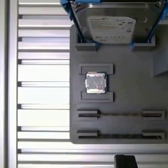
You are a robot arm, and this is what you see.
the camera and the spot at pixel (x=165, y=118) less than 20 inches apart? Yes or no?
yes
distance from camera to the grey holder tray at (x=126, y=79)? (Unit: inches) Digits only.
14.2
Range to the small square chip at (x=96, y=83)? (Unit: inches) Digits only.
14.0
